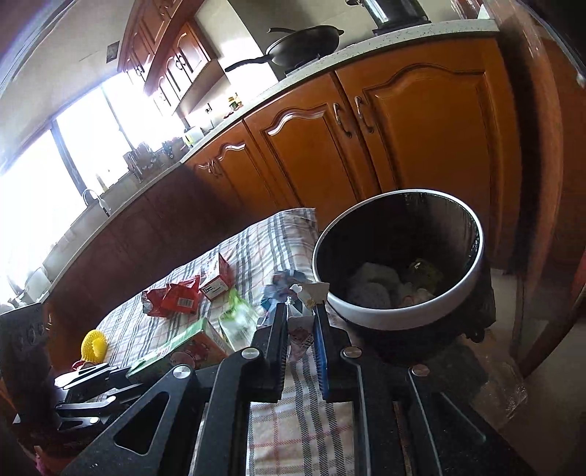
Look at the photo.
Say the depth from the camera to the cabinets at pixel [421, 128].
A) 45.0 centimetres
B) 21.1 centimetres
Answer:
A)
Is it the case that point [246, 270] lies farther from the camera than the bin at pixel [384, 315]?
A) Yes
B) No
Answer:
A)
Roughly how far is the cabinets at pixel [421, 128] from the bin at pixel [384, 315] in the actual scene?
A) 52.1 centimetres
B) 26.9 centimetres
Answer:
A)
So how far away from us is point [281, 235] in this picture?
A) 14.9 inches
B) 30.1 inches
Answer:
A)
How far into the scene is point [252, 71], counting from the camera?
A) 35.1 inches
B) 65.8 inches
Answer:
A)
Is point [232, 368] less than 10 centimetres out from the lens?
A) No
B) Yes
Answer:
B)
